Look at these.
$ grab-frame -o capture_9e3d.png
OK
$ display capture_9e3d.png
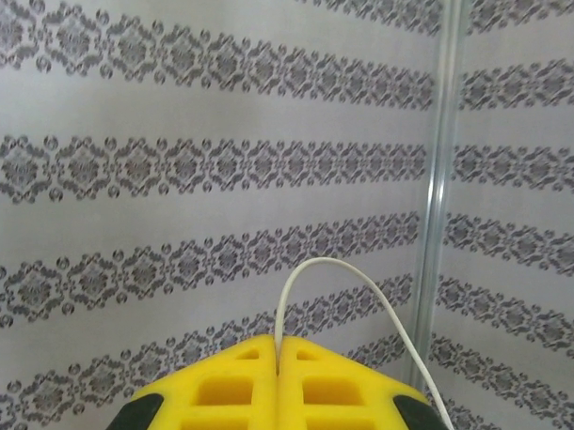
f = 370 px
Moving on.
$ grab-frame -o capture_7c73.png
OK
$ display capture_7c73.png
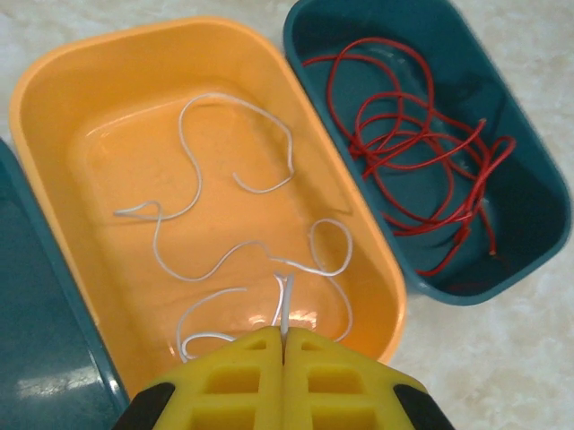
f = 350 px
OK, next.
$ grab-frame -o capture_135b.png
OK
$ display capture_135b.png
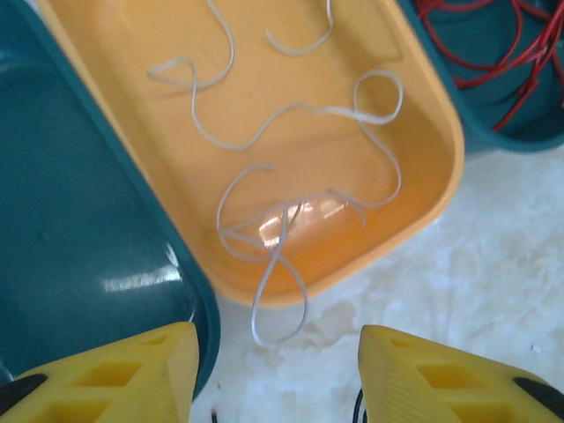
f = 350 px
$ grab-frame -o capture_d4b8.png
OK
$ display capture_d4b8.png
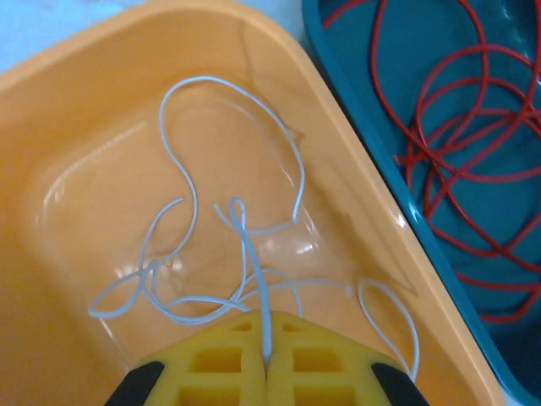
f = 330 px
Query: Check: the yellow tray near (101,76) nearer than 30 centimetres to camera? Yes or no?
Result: Yes.
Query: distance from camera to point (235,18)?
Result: 12.4 centimetres.
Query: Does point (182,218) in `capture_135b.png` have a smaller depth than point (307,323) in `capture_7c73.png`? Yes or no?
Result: Yes.
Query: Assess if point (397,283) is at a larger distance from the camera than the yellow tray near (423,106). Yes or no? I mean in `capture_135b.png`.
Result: Yes.
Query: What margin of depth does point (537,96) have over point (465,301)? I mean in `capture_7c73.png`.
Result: 16.5 centimetres.
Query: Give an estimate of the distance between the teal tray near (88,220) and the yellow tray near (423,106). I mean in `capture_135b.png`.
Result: 21.7 centimetres.
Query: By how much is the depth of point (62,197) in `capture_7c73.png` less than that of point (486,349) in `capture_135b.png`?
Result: 5.8 centimetres.
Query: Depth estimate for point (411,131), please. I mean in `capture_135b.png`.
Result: 21.6 centimetres.
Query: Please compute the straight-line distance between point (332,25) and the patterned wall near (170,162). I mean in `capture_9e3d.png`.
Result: 33.2 centimetres.
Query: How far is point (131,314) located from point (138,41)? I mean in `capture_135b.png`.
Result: 17.9 centimetres.
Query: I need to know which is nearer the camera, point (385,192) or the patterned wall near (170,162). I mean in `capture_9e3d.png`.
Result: The patterned wall near (170,162).
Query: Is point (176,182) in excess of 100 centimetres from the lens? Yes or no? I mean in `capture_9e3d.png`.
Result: No.
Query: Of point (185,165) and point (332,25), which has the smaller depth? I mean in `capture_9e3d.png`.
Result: Point (185,165).
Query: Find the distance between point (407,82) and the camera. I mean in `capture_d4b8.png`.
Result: 19.7 centimetres.
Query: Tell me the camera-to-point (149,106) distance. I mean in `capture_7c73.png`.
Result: 26.2 centimetres.
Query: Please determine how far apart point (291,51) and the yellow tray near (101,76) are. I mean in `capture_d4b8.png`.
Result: 7.7 centimetres.
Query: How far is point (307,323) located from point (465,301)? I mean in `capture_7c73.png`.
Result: 10.4 centimetres.
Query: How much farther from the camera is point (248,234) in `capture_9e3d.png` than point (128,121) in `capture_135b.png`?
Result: 35.8 centimetres.
